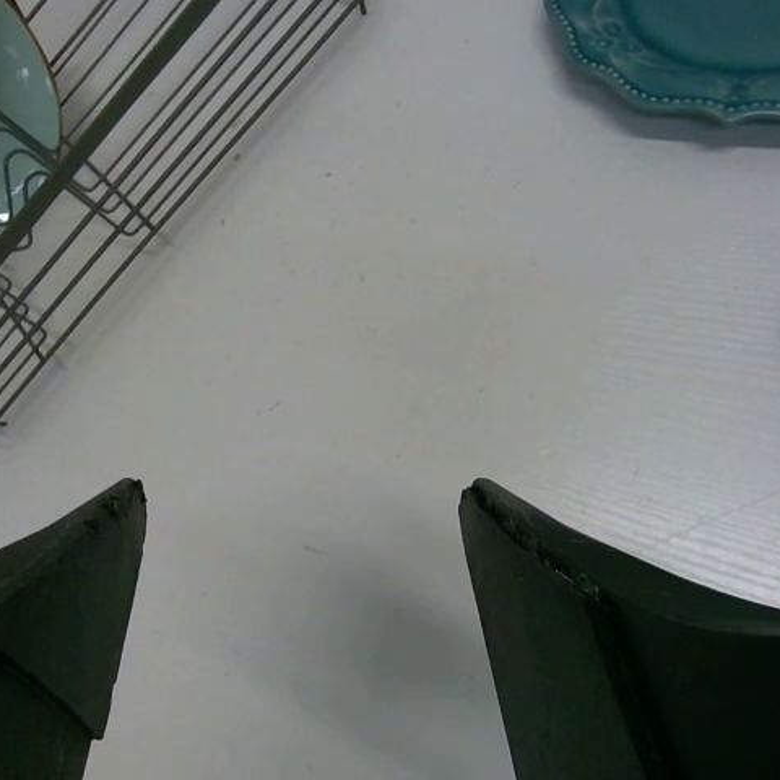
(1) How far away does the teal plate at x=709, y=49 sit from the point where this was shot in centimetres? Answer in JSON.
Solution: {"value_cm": 29.5}
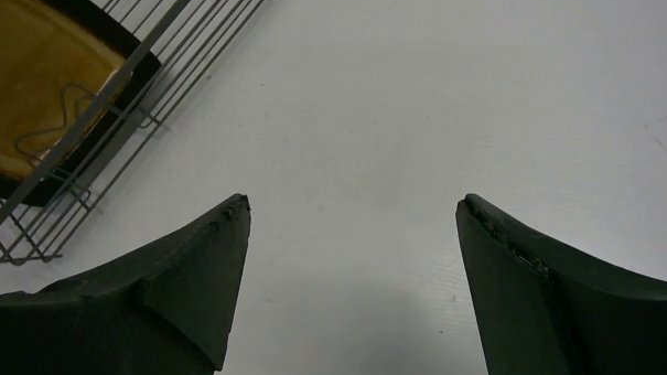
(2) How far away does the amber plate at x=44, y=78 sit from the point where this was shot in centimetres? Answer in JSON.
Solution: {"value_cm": 39.7}
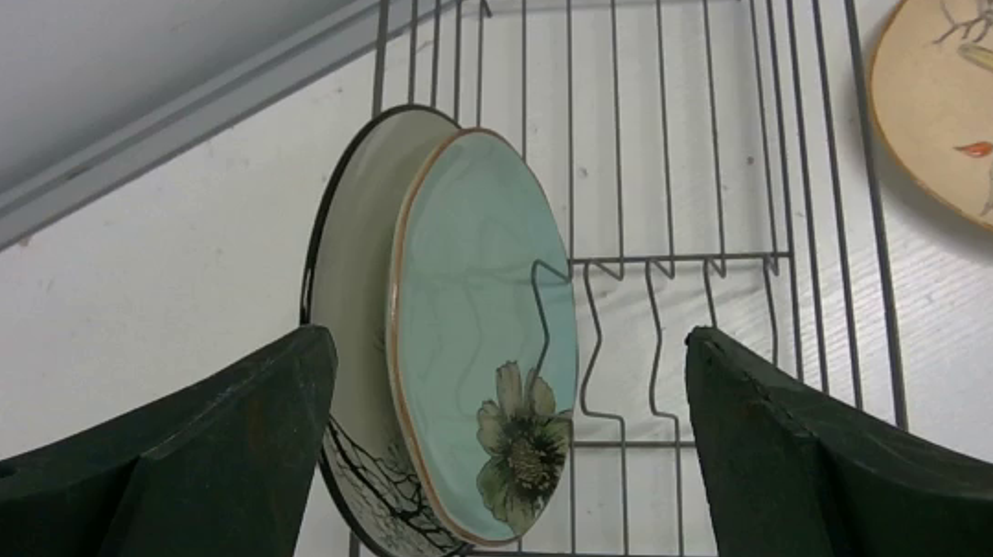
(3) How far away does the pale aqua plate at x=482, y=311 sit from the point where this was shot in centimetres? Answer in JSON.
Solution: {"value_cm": 33.8}
